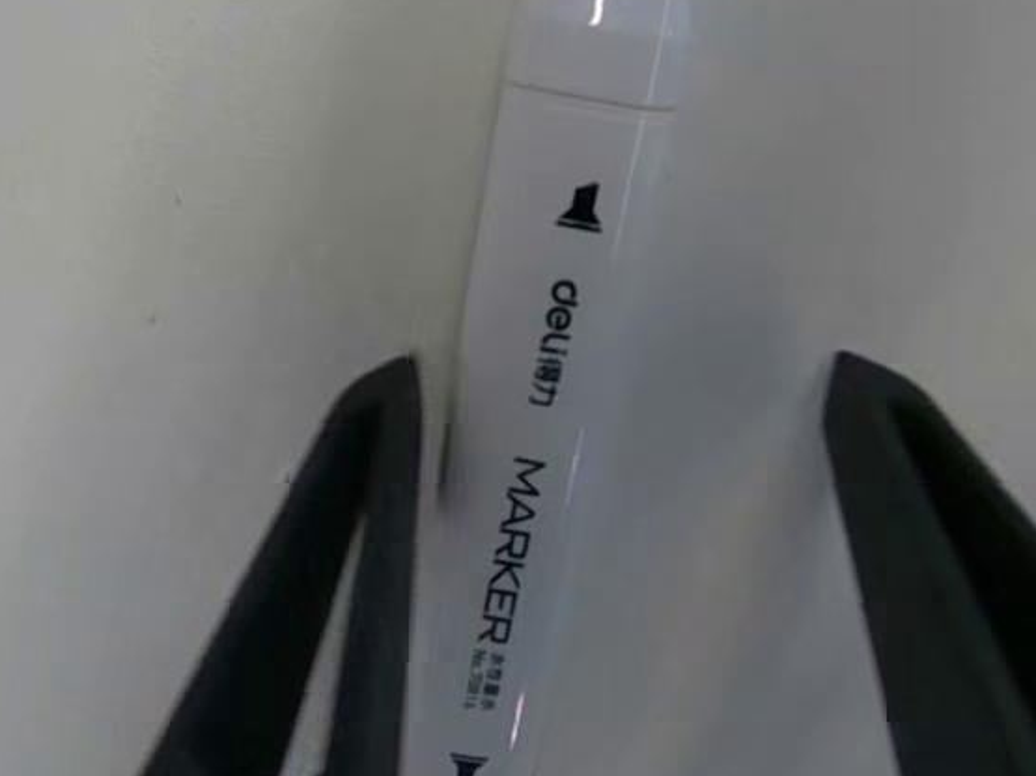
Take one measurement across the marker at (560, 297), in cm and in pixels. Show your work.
Actual span: about 1.4 cm
Edges: (469, 281), (619, 308)
Span in the image = sqrt((619 - 469)^2 + (308 - 281)^2) = 152 px
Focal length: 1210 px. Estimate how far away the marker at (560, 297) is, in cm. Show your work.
Depth = focal length * actual span / span in the image = 1210 * 1.4 / 152 = 11.1 cm
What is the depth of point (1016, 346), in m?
0.123
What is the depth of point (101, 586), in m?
0.136
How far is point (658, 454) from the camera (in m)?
0.128
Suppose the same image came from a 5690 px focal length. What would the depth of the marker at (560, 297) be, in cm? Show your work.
Depth = focal length * actual span / span in the image = 5690 * 1.4 / 152 = 52.4 cm
